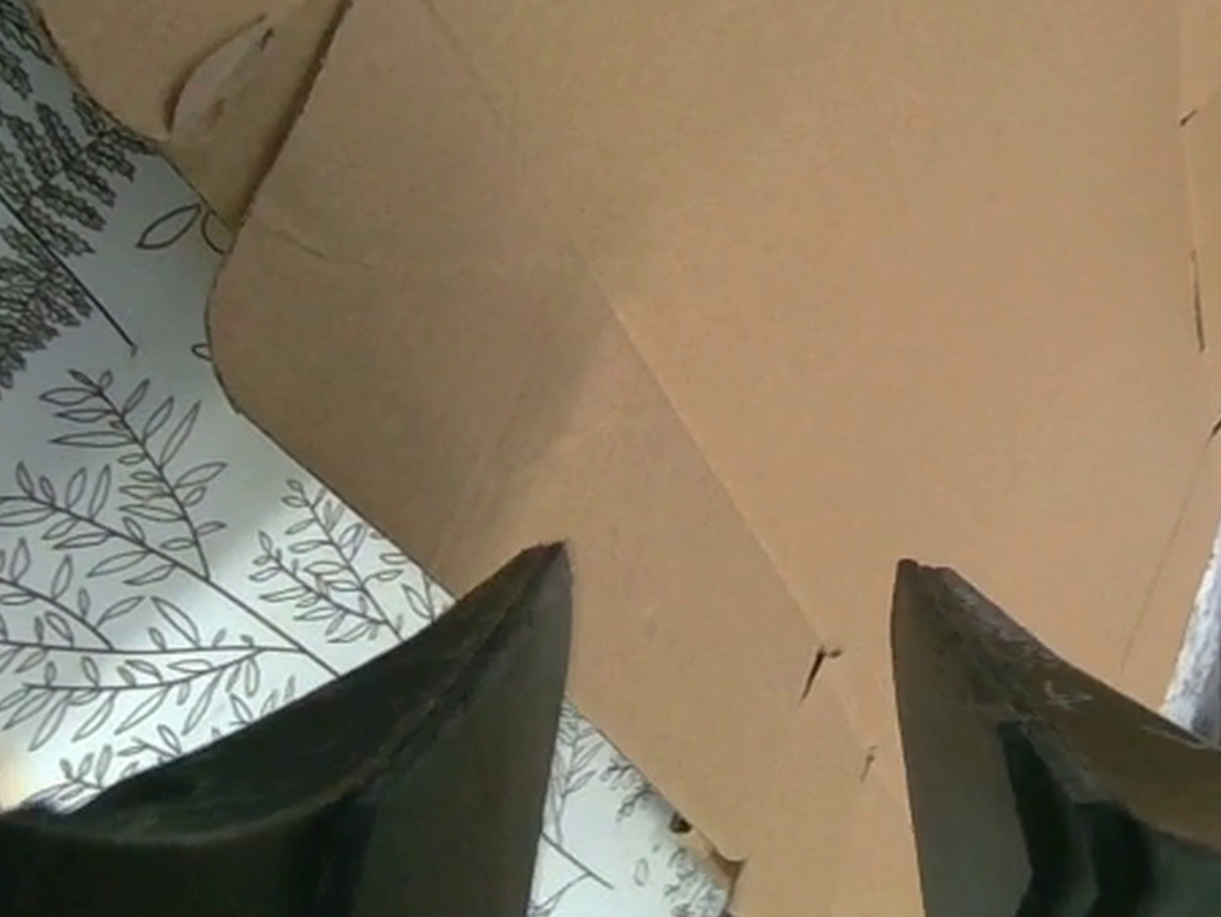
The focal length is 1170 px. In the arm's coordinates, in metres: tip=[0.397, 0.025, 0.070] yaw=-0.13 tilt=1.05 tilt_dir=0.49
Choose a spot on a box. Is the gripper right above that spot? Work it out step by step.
Box: pixel (804, 180)
Where the gripper would land: (528, 521)
Error right in the image ≈ 0.084 m
Error up in the image ≈ 0.040 m
Image right, in the arm's axes = (cos(yaw), sin(yaw)) = (cos(-0.13), sin(-0.13)) = (0.992, -0.130)
Image up, in the arm's axes = (-sin(yaw), cos(yaw)) = (0.130, 0.992)
Move = error right × image right + error up × image up = 0.084 × (0.992, -0.130) + 0.040 × (0.130, 0.992) = (0.089, 0.029) m
New position = tip + move = (0.397, 0.025) + (0.089, 0.029) = (0.486, 0.054) m
Distance to move = √(0.089² + 0.029²) = 0.094 m
Lined up (within 0.02 m)? 0.094 ≥ 0.02, so no
